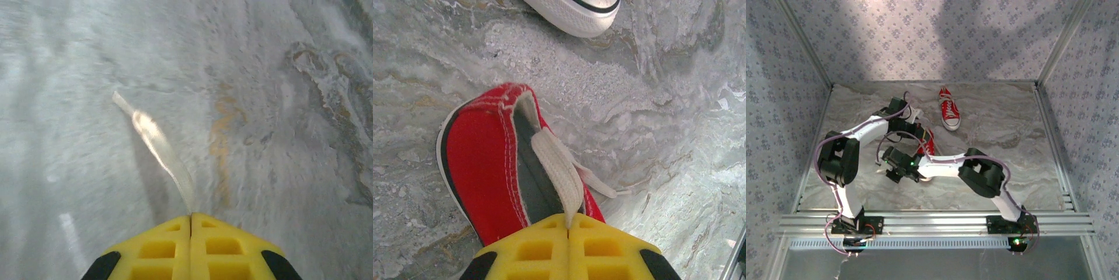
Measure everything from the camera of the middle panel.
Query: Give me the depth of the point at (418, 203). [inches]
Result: 5.3 in
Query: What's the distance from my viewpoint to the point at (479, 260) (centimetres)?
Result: 6.0 cm
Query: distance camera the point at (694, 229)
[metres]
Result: 0.299 m
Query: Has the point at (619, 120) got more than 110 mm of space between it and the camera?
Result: yes
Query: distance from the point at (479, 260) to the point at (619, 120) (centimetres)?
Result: 19.5 cm
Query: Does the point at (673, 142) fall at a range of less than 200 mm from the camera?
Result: no
